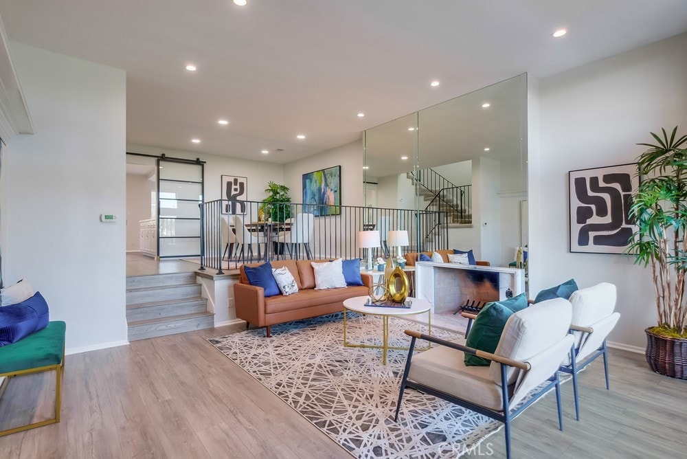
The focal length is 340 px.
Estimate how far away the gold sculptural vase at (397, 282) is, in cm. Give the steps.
Endpoints: (397, 266), (397, 303)
Real size ~ 37.5 cm
Size in the image = 303 - 266 = 37 px
Distance from the camera = focal length * real size / size in the image = 340 * 37.5 / 37 = 344.6 cm
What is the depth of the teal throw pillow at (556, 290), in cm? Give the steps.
Endpoints: (533, 302), (577, 286)
Real size ~ 35.5 cm
Size in the image = sqrt((577 - 533)**2 + (302 - 286)**2) = 47 px
Distance from the camera = focal length * real size / size in the image = 340 * 35.5 / 47 = 256.8 cm
